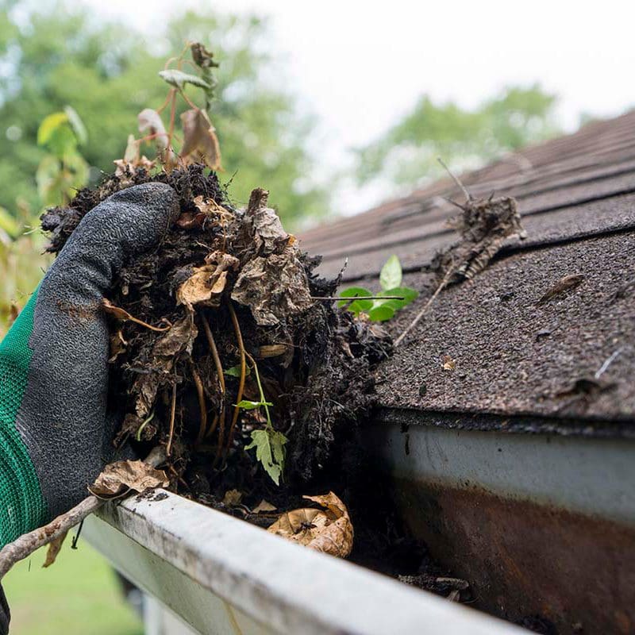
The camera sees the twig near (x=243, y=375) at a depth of 0.451 meters.
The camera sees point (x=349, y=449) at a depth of 0.461 meters.
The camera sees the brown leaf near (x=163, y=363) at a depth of 0.446 meters.
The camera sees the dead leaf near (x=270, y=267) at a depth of 0.452 meters.
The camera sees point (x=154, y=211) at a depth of 0.464 meters.
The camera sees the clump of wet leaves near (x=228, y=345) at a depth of 0.461 meters.
